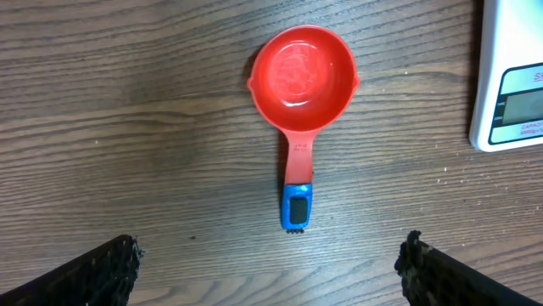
the scale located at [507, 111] distance from fingertips - 20.1 centimeters.
